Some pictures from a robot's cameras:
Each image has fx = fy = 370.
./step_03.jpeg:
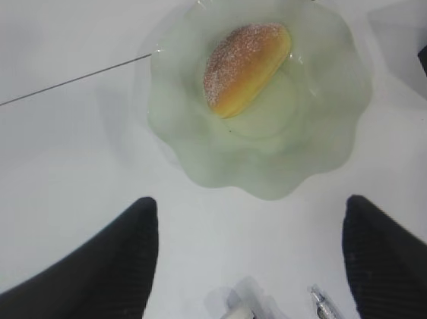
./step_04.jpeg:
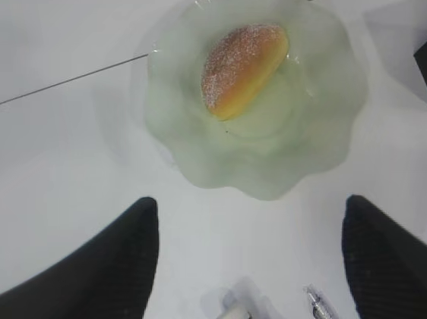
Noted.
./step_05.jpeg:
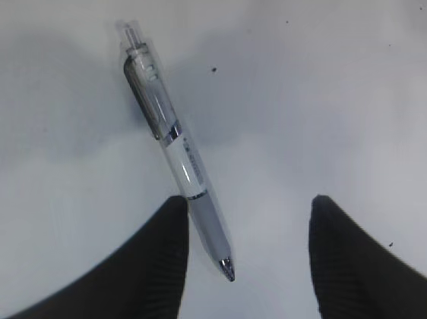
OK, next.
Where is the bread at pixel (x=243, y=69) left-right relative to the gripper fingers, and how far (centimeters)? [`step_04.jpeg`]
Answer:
0.4 cm left
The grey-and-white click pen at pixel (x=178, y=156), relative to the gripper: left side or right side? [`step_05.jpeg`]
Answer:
Left
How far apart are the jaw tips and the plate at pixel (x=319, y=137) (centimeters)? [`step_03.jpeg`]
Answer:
27.8 cm
